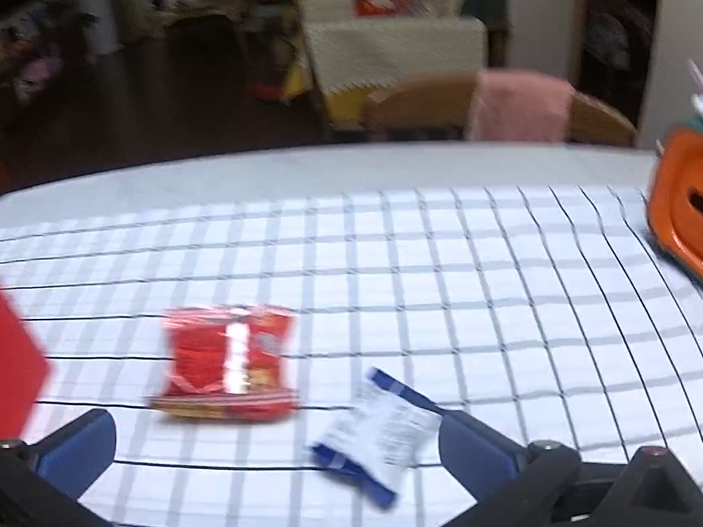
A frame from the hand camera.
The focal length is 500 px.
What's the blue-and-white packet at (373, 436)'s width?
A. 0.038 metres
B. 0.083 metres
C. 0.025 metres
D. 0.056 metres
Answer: D
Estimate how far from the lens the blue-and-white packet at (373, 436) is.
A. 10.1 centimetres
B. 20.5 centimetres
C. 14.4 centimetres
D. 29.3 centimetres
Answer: D
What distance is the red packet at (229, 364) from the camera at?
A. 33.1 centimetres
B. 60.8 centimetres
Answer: A
